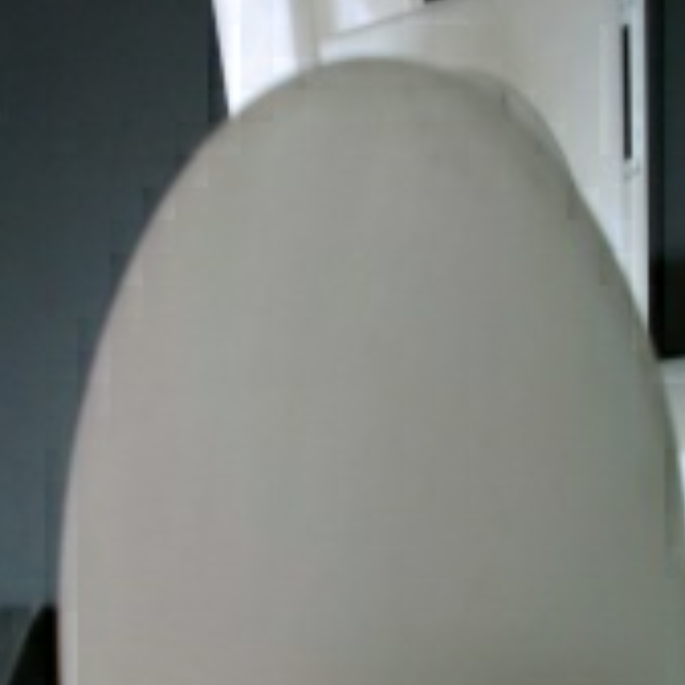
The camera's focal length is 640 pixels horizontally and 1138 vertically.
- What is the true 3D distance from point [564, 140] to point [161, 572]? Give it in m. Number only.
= 0.090
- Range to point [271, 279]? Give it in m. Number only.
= 0.076
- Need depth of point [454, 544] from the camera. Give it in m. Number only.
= 0.075
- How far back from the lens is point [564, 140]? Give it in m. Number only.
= 0.126
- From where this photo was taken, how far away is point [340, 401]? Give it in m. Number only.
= 0.076
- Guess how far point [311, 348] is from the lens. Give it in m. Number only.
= 0.076
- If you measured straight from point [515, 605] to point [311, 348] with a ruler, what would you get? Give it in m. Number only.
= 0.028
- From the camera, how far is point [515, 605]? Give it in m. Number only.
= 0.075
